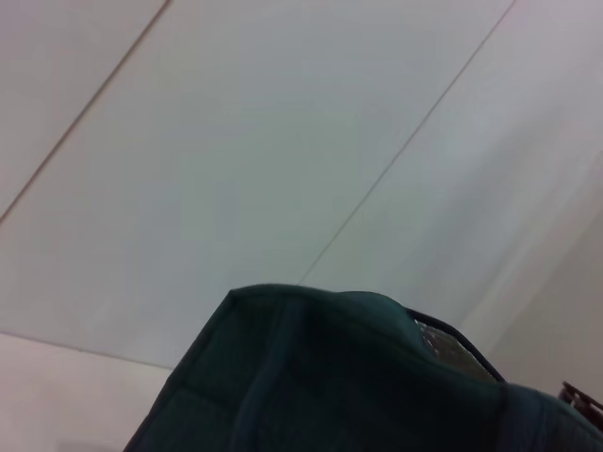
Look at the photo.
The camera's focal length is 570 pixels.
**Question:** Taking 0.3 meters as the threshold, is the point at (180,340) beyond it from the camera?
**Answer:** Yep.

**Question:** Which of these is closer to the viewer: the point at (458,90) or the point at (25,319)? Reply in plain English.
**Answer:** In this photo, of the point at (458,90) and the point at (25,319), the one closer to the camera is the point at (25,319).

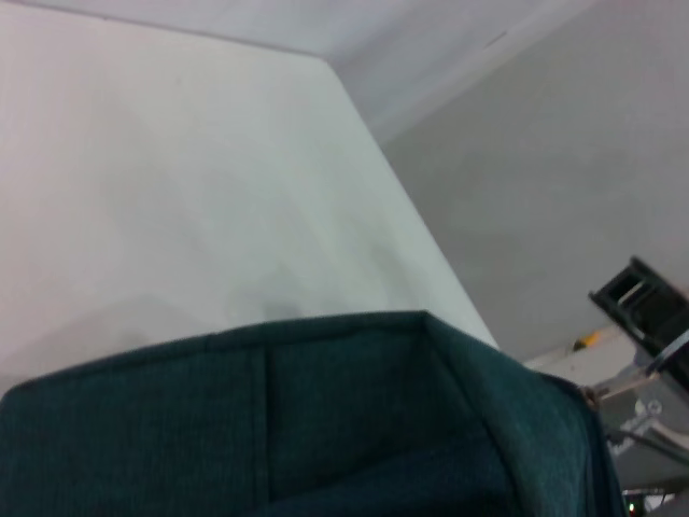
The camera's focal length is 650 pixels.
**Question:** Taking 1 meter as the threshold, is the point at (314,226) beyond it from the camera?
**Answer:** Nope.

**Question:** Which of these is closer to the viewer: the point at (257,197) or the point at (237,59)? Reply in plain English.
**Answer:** In this photo, of the point at (257,197) and the point at (237,59), the one closer to the camera is the point at (257,197).

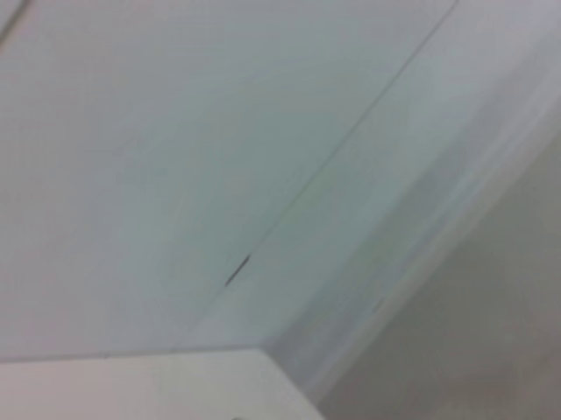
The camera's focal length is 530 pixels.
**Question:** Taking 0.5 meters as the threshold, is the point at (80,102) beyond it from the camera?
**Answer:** Nope.

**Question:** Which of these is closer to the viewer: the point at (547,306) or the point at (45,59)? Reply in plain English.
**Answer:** In this photo, of the point at (547,306) and the point at (45,59), the one closer to the camera is the point at (45,59).

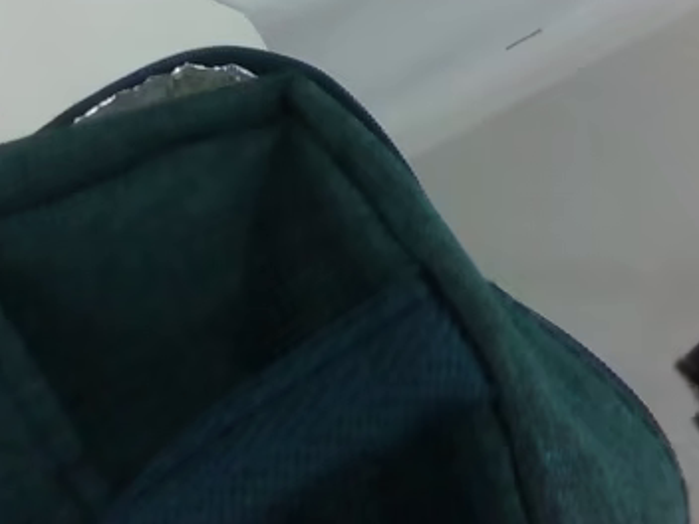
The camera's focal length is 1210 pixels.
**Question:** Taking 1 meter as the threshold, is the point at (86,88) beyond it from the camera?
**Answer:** Nope.

